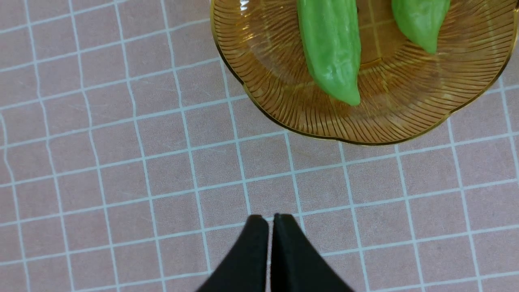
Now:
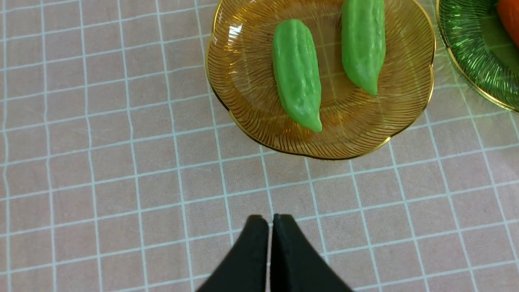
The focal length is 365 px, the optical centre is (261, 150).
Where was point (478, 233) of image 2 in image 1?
out of view
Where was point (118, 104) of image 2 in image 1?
[116, 74]
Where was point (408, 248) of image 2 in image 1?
[461, 244]
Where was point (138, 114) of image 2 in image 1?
[140, 86]
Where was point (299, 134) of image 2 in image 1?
[330, 106]
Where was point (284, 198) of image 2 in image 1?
[312, 185]
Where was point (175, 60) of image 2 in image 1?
[178, 13]
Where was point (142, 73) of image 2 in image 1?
[139, 33]
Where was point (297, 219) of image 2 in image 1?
[327, 210]
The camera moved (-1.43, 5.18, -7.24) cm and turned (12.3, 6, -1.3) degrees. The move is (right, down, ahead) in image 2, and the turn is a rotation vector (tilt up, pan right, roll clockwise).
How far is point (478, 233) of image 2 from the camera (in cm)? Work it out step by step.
In image 1: out of view, so can't triangulate
Estimated depth ~ 39.0 cm
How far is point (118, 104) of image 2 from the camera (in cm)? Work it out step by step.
In image 1: (116, 74)
Lens distortion: small
With the camera's turn undone = (116, 74) rotated by (-12.3, -6, 1.3) degrees = (74, 148)
Shift in x = 74 - 118 = -44 px
Pixels from centre = 74 - 261 = -187 px
Depth = (focal length * move right - pixels from centre * move ahead) / shift = (365 * (-1.43) - (-187) * (-7.24)) / (-44) = (-521.95 - 1353.88) / (-44) = -1875.83 / (-44) = 42.6 cm
